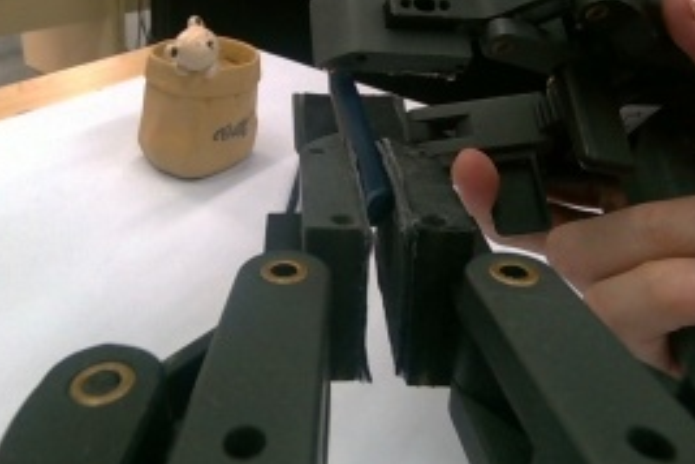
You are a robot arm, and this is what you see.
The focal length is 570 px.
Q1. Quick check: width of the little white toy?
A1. 3 centimetres

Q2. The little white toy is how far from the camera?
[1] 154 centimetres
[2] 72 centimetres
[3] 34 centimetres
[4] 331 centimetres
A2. 3

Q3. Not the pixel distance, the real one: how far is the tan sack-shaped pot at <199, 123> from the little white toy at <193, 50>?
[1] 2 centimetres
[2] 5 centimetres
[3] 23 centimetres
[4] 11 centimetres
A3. 2

